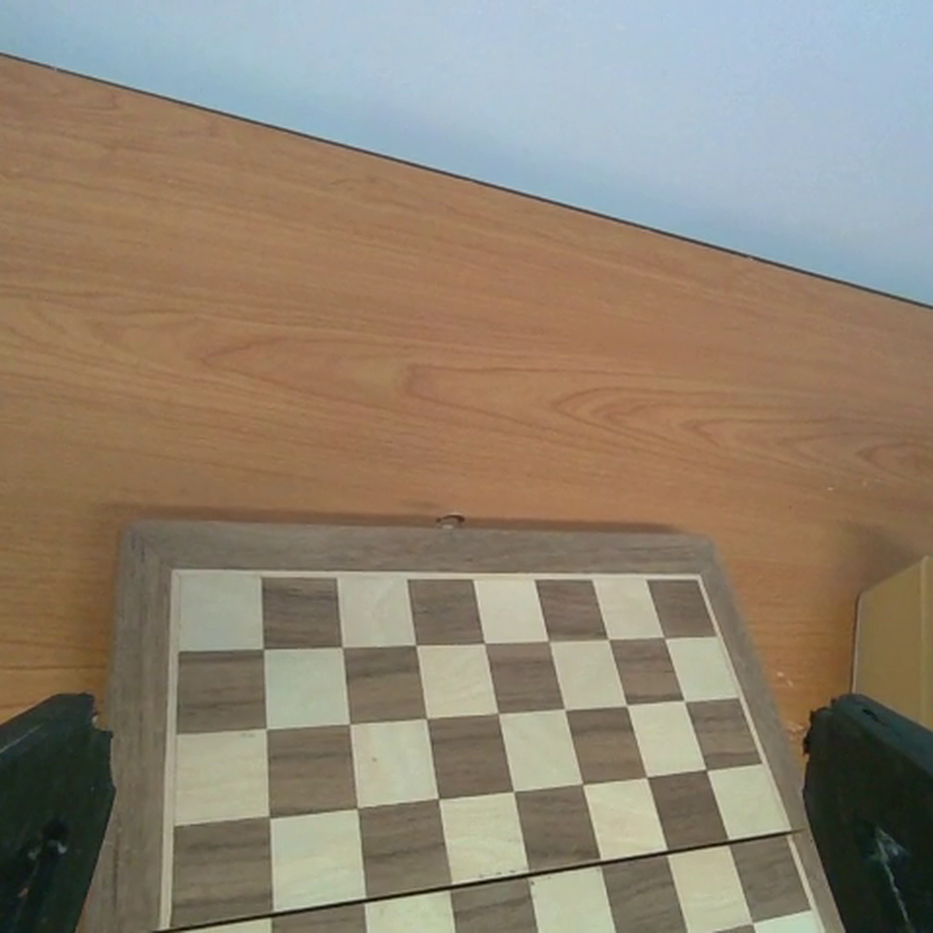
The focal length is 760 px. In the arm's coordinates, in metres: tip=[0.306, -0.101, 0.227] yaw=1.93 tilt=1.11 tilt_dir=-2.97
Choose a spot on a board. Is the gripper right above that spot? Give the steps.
Board: pixel (380, 727)
Spot straight below the gripper: (244, 916)
Offset right in the image ≈ 0.040 m
Offset up in the image ≈ 0.064 m
Image right, in the arm's axes = (cos(yaw), sin(yaw)) = (cos(1.93), sin(1.93)) = (-0.352, 0.936)
Image up, in the arm's axes = (-sin(yaw), cos(yaw)) = (-0.936, -0.352)
Move = offset right · image right + offset up · image up = 0.040 · (-0.352, 0.936) + 0.064 · (-0.936, -0.352) = (-0.074, 0.015) m
Goal = tip + move = (0.306, -0.101) + (-0.074, 0.015) = (0.232, -0.086) m
Distance to move = √((-0.074)² + 0.015²) = 0.076 m
Lined up (within 0.02 m)? 0.076 ≥ 0.02, so no
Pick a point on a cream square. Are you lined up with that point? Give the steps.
Cream square: pixel (218, 766)
Spot straight below the gripper: (244, 916)
Offset right in the image ≈ -0.016 m
Offset up in the image ≈ 0.043 m
Image right, in the arm's axes = (cos(yaw), sin(yaw)) = (cos(1.93), sin(1.93)) = (-0.352, 0.936)
Image up, in the arm's axes = (-sin(yaw), cos(yaw)) = (-0.936, -0.352)
Move = offset right · image right + offset up · image up = -0.016 · (-0.352, 0.936) + 0.043 · (-0.936, -0.352) = (-0.035, -0.030) m
Goal = tip + move = (0.306, -0.101) + (-0.035, -0.030) = (0.271, -0.131) m
Distance to move = √((-0.035)² + (-0.030)²) = 0.046 m
Lined up (within 0.02 m)? 0.046 ≥ 0.02, so no
